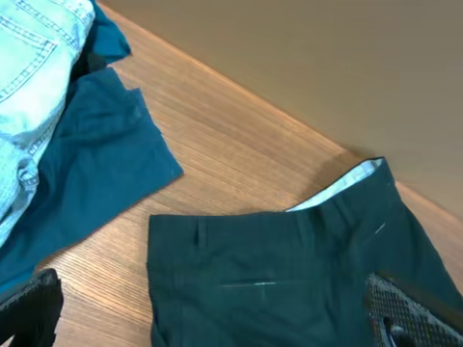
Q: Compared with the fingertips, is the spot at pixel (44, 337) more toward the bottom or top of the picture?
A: bottom
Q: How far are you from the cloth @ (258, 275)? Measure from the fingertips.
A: 33.9cm
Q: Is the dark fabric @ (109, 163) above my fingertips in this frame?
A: yes
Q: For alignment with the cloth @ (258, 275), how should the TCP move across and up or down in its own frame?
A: 5.7cm to the right, then 23.0cm down
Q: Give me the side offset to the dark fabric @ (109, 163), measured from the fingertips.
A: 13.4cm to the left
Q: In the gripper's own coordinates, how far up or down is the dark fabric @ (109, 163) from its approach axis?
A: 8.9cm down
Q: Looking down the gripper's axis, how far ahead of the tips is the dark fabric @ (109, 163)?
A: 28.8cm
